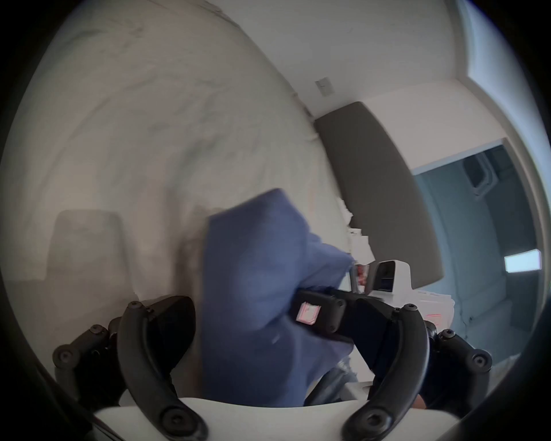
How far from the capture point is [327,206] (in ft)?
1.59

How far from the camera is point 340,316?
12.5 centimetres

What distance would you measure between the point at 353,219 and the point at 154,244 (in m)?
0.97

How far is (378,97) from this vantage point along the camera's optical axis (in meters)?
1.02

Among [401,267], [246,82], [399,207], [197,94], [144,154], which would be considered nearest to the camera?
[144,154]

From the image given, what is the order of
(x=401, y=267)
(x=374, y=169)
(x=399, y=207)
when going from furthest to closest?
1. (x=374, y=169)
2. (x=399, y=207)
3. (x=401, y=267)

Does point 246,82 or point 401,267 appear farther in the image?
point 246,82

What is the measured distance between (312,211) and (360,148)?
3.128ft

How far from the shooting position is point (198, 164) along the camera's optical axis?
0.11m

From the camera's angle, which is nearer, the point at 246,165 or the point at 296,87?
the point at 246,165

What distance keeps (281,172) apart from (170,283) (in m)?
0.22

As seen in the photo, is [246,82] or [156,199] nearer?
[156,199]

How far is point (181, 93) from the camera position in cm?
10.5

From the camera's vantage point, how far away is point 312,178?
0.42 metres

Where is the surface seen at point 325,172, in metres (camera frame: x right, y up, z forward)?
(0.210, 0.209, 0.659)

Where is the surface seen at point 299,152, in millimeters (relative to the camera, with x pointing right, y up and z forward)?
(59, 172, 385)

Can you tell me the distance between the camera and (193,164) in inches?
4.21

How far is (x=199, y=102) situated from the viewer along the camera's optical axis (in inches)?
4.89

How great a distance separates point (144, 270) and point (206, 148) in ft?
0.34

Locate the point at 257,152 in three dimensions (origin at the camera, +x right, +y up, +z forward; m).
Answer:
(-0.024, 0.088, 0.197)

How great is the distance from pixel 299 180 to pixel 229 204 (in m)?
0.21

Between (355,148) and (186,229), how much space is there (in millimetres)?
1206

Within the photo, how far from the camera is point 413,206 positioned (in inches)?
27.46
